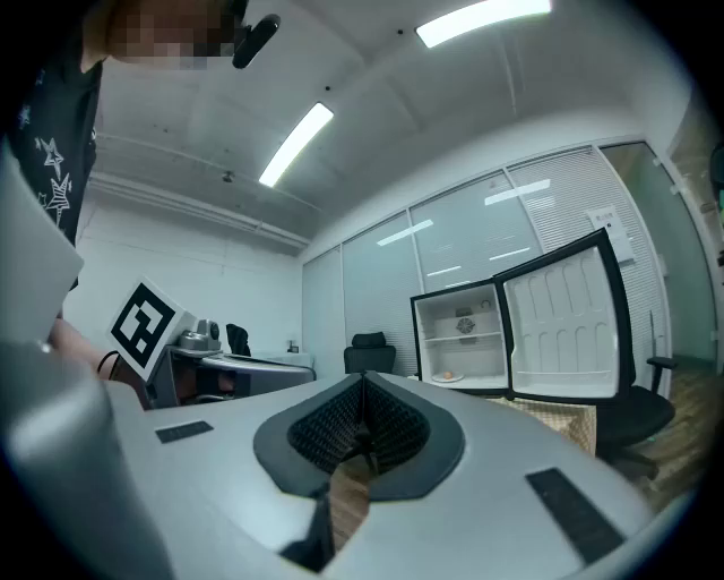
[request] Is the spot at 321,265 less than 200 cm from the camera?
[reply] No
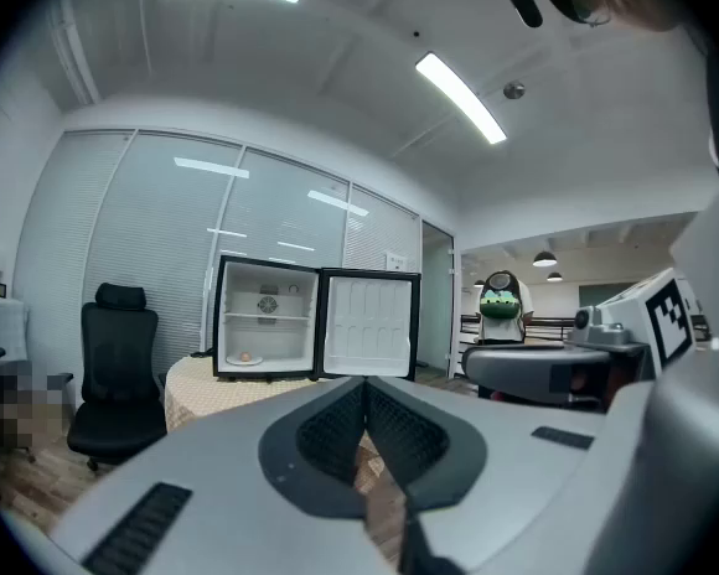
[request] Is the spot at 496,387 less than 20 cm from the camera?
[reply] Yes
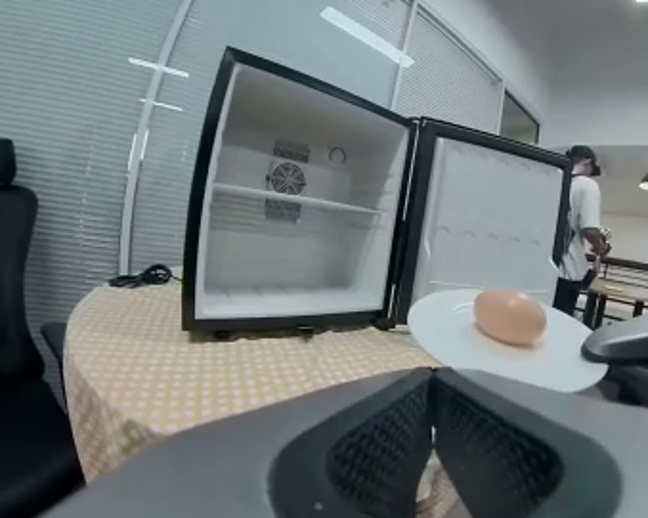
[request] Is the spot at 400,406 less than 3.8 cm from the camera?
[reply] No
